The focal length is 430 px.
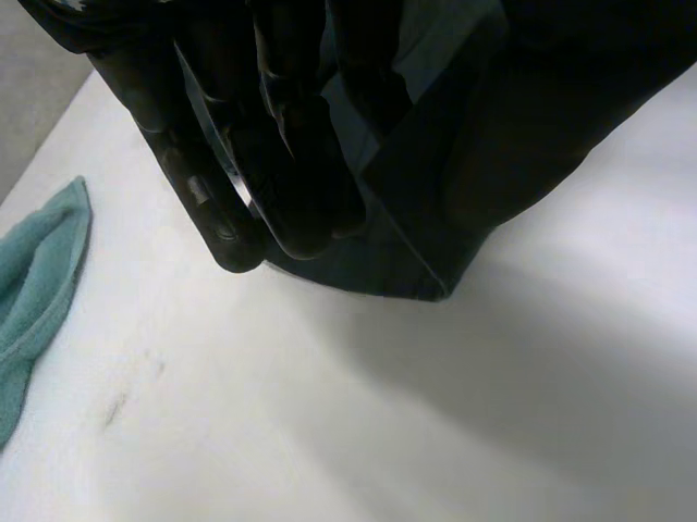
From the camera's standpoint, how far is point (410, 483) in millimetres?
174

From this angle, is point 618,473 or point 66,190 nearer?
point 618,473

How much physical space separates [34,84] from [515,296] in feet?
2.582

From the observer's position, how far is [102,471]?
0.275 m

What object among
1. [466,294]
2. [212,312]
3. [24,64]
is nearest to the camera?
[466,294]

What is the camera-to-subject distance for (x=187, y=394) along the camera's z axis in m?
0.263

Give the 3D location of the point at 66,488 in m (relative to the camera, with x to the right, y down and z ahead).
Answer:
(-0.193, 0.153, 0.289)

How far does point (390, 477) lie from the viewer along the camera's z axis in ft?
0.588

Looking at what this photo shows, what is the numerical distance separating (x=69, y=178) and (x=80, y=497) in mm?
409

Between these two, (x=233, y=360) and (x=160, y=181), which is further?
(x=160, y=181)

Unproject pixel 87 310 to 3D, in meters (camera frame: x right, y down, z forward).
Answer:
(-0.228, 0.040, 0.370)

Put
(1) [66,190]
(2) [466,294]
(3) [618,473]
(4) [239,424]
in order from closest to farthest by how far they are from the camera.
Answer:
(3) [618,473] < (2) [466,294] < (4) [239,424] < (1) [66,190]

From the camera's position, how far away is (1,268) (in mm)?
383

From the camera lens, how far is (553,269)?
0.178 metres

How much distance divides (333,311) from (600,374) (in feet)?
0.415

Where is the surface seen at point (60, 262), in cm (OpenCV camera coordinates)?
(-26.8, -0.2, 39.2)

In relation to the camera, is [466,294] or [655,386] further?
[466,294]

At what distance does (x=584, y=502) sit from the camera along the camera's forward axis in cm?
14.3

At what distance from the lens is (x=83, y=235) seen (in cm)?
41.5

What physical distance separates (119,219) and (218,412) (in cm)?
25.6

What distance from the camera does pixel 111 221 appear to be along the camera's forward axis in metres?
0.416

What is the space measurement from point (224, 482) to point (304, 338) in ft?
0.278

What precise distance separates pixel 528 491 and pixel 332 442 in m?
0.086
